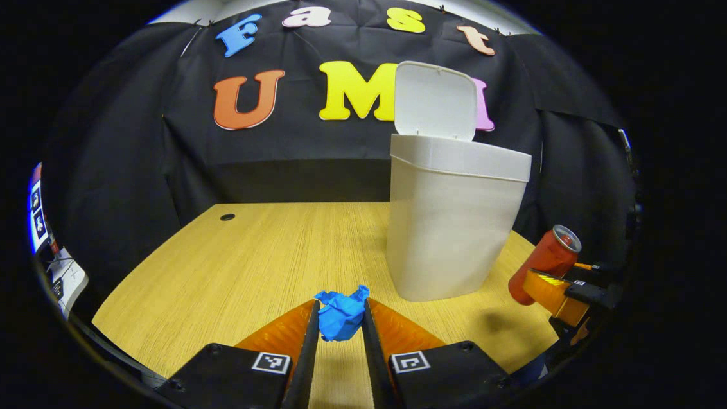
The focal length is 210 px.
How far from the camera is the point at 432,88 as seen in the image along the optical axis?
320mm

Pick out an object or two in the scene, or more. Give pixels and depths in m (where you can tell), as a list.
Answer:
- garbage bin (455,227): 0.254 m
- pop can (544,261)
- wooden counter (243,266): 0.353 m
- crumpled paper (341,311): 0.119 m

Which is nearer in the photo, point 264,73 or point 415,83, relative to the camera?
point 415,83

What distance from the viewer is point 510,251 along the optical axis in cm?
47.5

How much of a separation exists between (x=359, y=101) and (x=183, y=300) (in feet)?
2.685

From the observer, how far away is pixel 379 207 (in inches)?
29.17

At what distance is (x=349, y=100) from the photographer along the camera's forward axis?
25.80 inches

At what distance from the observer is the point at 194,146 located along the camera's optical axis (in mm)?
585

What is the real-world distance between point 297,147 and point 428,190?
22.71 inches

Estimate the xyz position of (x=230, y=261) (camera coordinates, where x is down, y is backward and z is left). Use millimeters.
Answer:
(136, -361, 286)

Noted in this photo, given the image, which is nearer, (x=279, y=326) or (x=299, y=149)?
(x=279, y=326)

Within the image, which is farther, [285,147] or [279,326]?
[285,147]

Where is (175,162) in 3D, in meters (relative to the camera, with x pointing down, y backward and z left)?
(-0.225, -0.565, 0.768)

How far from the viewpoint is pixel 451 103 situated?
0.336 meters

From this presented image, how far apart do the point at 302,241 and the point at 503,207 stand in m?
0.432

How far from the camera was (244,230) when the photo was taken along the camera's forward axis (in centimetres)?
50.2

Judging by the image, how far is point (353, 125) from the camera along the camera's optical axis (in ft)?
2.253

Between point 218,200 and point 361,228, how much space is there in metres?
0.605
